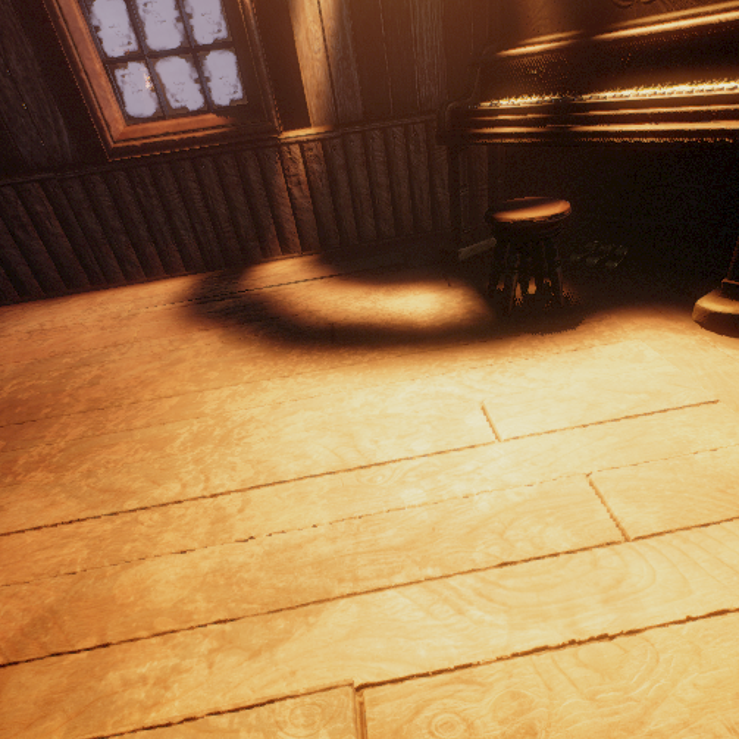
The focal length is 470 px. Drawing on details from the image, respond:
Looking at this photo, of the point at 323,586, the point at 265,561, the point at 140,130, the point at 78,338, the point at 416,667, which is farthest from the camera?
the point at 140,130

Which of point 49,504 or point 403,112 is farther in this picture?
point 403,112

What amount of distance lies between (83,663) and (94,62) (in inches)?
138

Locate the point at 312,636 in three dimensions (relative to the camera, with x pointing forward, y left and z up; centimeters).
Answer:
(110, 14, -65)

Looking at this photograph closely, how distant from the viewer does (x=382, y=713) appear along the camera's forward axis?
3.04 ft

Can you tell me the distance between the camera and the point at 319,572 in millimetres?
1257

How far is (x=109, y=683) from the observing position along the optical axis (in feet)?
3.56

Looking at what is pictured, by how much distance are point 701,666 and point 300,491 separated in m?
1.14

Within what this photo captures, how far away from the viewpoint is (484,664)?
0.98 meters

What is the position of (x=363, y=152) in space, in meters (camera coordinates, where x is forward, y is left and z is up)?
(3.60, 0.03, 1.58)

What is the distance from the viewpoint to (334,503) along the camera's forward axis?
4.84 ft

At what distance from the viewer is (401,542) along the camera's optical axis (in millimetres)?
1298

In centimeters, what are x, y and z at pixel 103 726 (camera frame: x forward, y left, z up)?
(100, 58, -78)

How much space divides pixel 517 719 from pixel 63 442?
199cm

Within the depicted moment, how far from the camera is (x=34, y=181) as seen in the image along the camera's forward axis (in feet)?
11.5

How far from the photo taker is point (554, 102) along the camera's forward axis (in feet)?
7.86

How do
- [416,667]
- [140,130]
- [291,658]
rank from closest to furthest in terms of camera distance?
[416,667] < [291,658] < [140,130]

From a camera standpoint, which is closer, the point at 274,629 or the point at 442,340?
the point at 274,629

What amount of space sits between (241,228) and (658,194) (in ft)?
9.28

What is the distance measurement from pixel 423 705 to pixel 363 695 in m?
0.13

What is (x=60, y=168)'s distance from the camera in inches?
138

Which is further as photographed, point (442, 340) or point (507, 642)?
point (442, 340)

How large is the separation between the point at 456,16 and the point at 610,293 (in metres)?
2.20
